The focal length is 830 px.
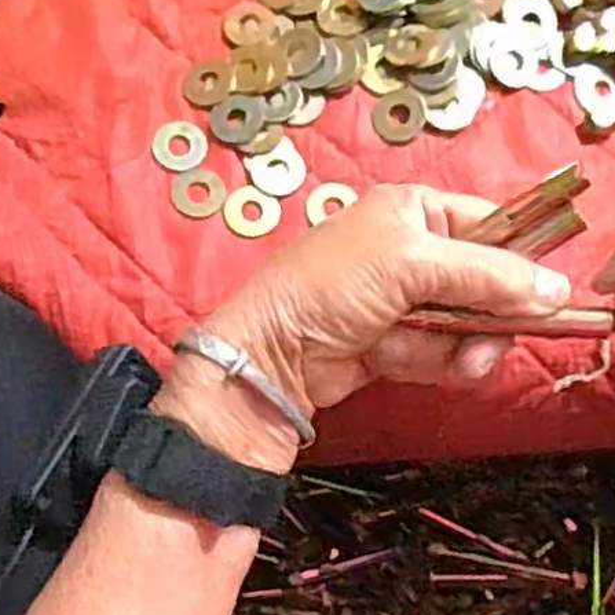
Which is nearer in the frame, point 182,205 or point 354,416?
point 182,205

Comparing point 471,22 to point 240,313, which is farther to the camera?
point 471,22

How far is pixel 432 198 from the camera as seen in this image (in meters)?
0.310

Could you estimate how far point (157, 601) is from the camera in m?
0.269

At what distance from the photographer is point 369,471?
594 mm

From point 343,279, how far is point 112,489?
106 mm

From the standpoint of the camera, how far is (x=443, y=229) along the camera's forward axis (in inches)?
12.13

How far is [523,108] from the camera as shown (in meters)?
0.401

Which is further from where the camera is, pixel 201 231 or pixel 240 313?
pixel 201 231

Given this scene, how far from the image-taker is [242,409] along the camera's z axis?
283 mm

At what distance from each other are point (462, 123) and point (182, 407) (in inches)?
8.06

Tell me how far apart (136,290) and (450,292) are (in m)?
0.152

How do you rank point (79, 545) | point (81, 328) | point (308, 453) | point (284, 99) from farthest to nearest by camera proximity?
point (308, 453) > point (284, 99) > point (81, 328) > point (79, 545)

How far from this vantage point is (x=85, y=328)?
0.359 m

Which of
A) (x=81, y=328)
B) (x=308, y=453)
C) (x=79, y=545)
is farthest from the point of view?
(x=308, y=453)

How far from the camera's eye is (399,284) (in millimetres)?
277

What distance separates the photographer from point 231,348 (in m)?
0.280

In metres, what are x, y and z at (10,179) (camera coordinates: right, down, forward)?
(-0.136, -0.058, 0.385)

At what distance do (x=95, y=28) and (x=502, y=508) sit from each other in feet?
1.358

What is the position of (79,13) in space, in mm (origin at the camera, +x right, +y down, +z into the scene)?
(-111, -142, 414)

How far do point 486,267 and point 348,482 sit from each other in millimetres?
344

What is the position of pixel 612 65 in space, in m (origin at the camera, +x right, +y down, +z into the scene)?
(0.146, -0.115, 0.404)

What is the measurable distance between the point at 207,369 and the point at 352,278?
5.8 cm
